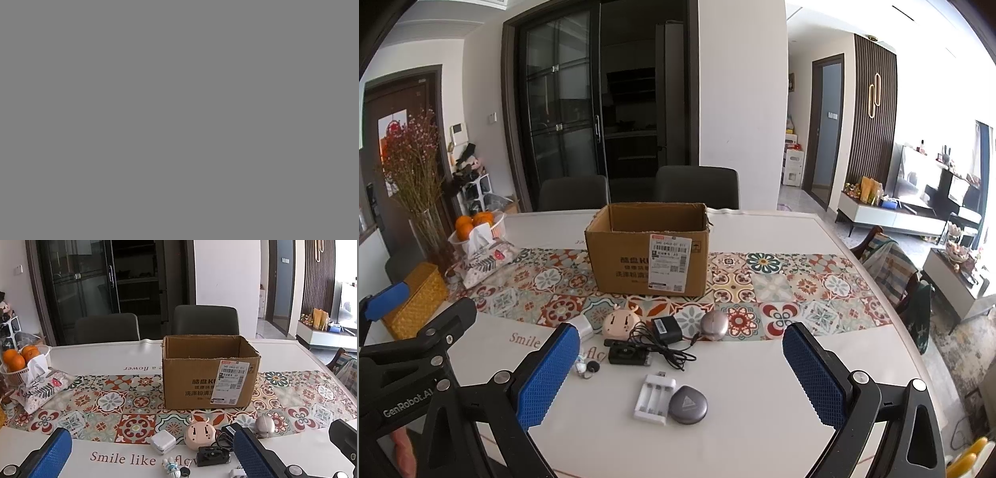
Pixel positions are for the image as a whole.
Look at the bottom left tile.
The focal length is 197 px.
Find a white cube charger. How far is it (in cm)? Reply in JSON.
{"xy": [163, 441], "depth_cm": 40.0}
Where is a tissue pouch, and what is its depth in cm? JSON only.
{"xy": [40, 388], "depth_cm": 55.7}
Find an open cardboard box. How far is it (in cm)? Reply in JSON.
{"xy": [211, 372], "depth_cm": 44.1}
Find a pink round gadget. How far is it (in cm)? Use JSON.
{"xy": [199, 436], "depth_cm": 39.4}
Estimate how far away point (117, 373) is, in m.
0.701
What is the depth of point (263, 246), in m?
2.730
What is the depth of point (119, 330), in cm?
97.9
